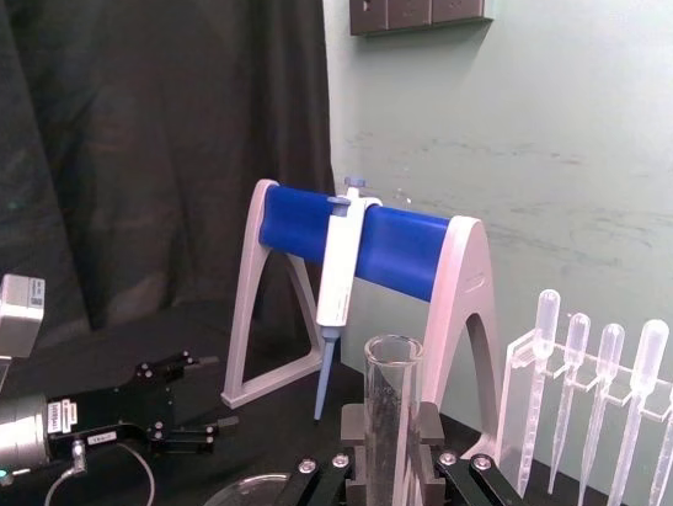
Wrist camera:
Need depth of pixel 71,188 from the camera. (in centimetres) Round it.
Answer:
73 centimetres
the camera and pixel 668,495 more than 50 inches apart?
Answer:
no
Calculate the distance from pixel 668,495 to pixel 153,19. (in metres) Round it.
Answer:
1.05 metres
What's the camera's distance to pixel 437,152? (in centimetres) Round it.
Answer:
83 centimetres
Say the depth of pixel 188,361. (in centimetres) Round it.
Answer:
48 centimetres
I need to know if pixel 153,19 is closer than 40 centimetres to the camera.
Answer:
no
